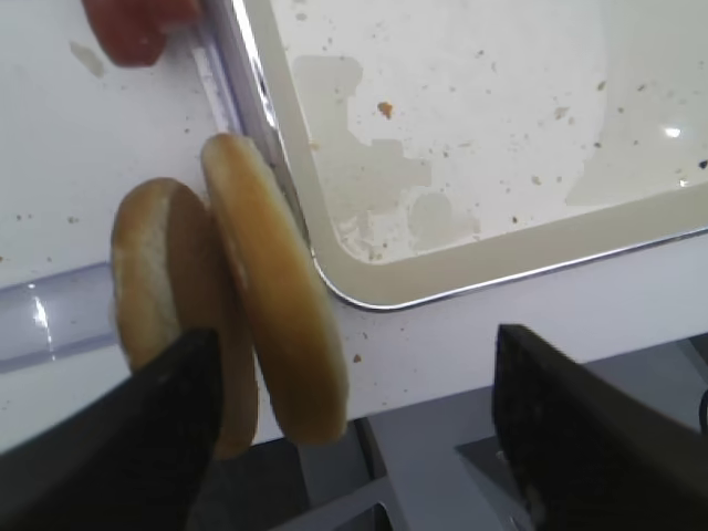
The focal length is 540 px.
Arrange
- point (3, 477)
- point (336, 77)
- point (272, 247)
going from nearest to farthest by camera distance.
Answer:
1. point (3, 477)
2. point (272, 247)
3. point (336, 77)

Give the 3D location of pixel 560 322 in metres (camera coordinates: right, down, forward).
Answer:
(0.091, 0.037, 0.241)

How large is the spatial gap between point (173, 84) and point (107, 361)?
0.387 feet

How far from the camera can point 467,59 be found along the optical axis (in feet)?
0.670

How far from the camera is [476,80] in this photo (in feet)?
0.678

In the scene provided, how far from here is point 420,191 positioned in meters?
0.217

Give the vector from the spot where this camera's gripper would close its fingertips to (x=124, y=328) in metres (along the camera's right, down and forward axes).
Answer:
(-0.057, -0.007, 0.010)

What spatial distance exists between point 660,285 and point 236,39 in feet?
0.670

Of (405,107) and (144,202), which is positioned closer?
(144,202)

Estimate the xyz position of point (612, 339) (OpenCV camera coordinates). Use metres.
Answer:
(0.115, 0.044, 0.245)

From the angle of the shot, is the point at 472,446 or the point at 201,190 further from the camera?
the point at 472,446

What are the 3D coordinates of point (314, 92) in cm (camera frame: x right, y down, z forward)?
(-1.5, -5.5, 20.4)

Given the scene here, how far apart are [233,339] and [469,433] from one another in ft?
1.230

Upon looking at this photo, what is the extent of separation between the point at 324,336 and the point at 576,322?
0.509 feet

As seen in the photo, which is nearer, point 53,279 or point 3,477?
point 3,477

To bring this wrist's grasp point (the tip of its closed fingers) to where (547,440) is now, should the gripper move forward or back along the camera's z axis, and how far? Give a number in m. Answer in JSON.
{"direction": "back", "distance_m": 0.029}

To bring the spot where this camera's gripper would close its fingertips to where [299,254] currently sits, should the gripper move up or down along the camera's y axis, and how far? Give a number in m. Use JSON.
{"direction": "up", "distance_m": 0.024}

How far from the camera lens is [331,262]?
0.215m

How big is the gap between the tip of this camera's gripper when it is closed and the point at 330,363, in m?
0.012

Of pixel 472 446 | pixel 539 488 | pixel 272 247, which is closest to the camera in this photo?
pixel 539 488

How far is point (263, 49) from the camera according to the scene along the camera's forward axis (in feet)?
0.647

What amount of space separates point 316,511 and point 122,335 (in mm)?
293

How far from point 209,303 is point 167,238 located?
2.2cm

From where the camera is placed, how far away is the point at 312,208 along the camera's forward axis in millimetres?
214

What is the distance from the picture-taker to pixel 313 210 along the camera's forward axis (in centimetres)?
21.4

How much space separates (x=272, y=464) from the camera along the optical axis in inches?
41.36

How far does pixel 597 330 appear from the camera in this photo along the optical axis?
243 mm
